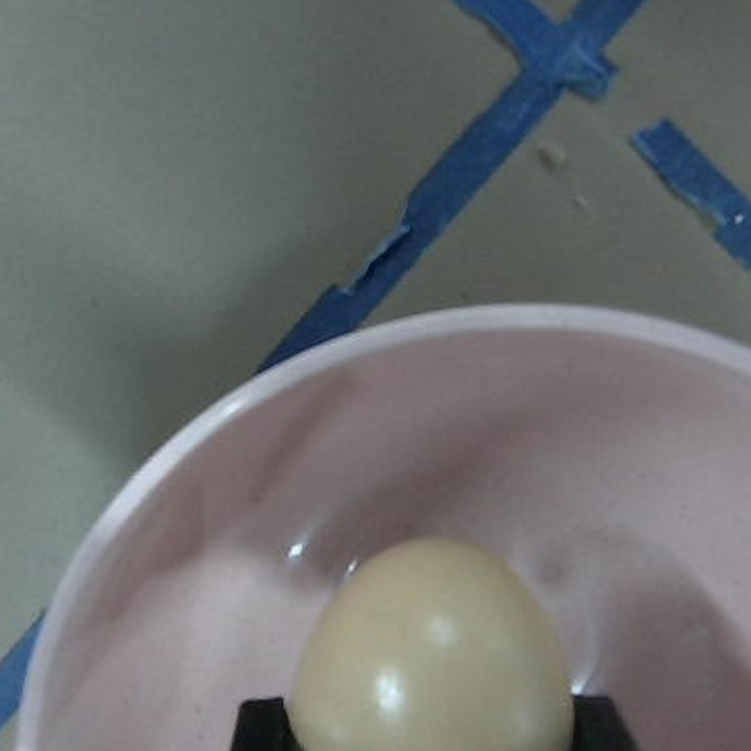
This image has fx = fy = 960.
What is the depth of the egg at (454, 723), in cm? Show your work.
Actual size ≈ 4.3 cm
Edges: (290, 723), (572, 723)
Size in pixels = 572 - 290 = 282 px
Depth = focal length × actual size / size in pixels = 960 × 4.3 / 282 = 14.6 cm
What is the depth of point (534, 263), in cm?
20.1
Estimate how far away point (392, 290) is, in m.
0.202
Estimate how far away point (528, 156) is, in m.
0.197
